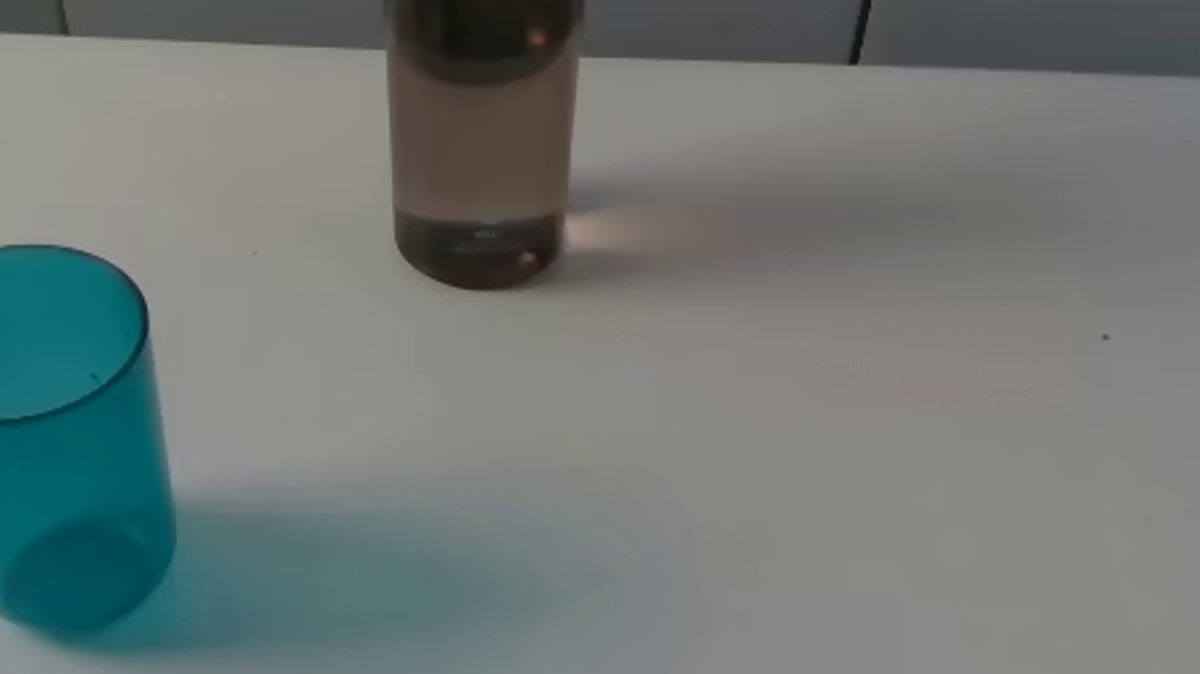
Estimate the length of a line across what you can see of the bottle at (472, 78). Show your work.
Actual size ~ 6.0 cm
Endpoints: (390, 78), (575, 78)
Size in the image = 575 - 390 = 185 px
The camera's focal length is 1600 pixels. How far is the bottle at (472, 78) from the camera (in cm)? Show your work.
Depth = focal length * actual size / size in the image = 1600 * 6.0 / 185 = 51.9 cm
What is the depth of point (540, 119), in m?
0.53
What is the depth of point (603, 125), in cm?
64.7
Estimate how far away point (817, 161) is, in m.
0.63
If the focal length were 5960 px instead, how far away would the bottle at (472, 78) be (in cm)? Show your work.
Depth = focal length * actual size / size in the image = 5960 * 6.0 / 185 = 193.3 cm
